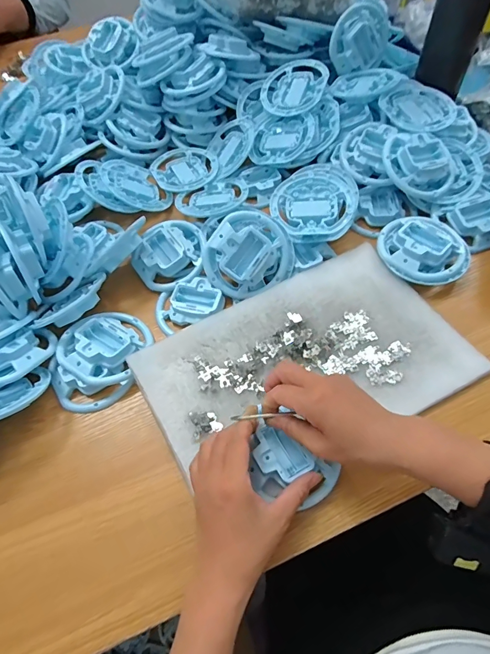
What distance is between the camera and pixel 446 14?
535 mm

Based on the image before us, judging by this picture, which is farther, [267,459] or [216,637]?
[267,459]

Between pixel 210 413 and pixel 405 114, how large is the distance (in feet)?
1.605

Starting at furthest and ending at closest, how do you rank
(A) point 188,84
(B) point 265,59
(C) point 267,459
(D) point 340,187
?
(B) point 265,59, (A) point 188,84, (D) point 340,187, (C) point 267,459

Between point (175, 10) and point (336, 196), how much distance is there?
41.6 cm

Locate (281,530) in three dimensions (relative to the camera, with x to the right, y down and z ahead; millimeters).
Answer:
(30, 166, 312)

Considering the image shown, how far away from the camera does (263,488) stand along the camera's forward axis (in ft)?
1.173

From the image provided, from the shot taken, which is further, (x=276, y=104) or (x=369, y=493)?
(x=276, y=104)

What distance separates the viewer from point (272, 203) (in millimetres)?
505

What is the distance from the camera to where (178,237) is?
49.4cm

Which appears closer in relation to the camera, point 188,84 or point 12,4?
point 188,84

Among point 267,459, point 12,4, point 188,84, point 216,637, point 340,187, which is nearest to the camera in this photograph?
point 216,637

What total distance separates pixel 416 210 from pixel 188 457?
446 mm

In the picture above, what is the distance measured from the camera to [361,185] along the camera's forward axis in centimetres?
53.3

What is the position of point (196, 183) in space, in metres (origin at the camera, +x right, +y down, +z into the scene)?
(-0.072, -0.216, 0.576)

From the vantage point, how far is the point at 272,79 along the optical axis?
0.607 meters

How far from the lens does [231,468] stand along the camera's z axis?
1.040 feet

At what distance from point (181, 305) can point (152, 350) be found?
0.069 m

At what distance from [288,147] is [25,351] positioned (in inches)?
17.82

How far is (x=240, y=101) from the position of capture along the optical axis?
607 millimetres

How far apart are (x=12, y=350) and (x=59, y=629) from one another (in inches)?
10.25

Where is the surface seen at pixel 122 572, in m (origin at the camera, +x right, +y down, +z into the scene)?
(-0.109, 0.218, 0.340)

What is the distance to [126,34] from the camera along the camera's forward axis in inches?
25.05
